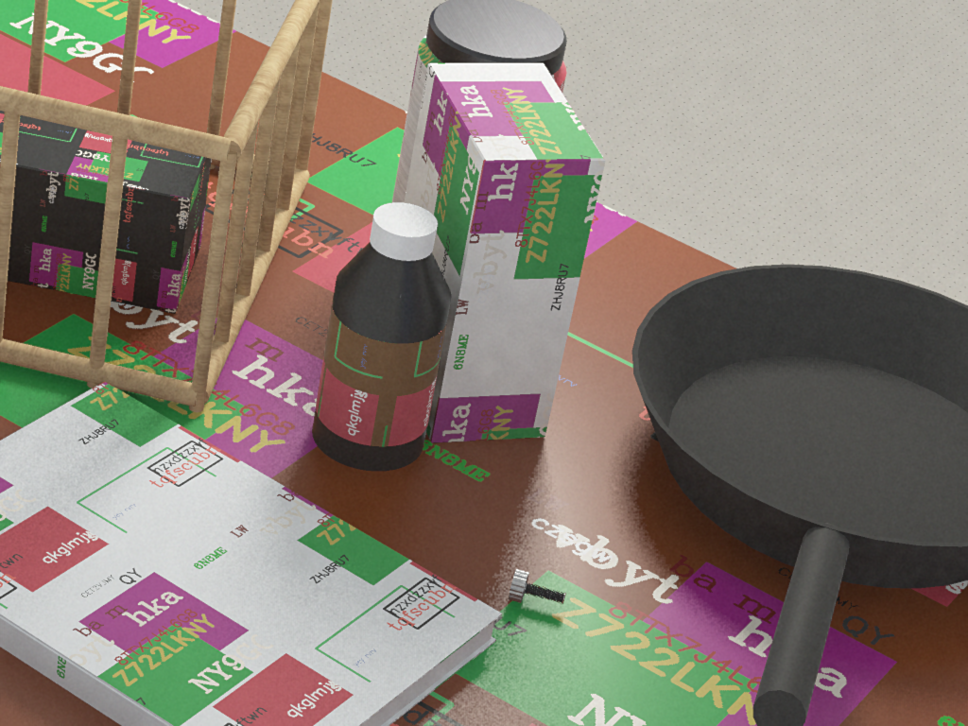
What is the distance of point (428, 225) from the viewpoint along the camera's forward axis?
126.5cm

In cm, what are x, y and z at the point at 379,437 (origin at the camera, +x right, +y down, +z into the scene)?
(-5.0, 3.5, 130.1)

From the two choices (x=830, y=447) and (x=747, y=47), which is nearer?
(x=830, y=447)

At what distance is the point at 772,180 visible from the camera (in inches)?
119.45

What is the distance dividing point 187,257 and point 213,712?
0.339 m

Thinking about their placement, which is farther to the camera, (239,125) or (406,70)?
(406,70)

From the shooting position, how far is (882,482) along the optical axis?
1369 mm

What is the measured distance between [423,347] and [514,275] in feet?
0.187

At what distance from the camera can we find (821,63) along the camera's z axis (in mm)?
3295

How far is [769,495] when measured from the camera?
134.3cm

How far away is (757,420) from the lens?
4.582ft

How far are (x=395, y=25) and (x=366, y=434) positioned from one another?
1.943m

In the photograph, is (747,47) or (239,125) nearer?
(239,125)

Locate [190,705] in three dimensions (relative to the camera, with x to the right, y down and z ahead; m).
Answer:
(-0.122, 0.142, 1.130)

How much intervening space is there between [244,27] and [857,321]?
1.774 meters

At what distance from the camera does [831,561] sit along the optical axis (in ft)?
4.031

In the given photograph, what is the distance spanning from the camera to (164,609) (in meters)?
1.178
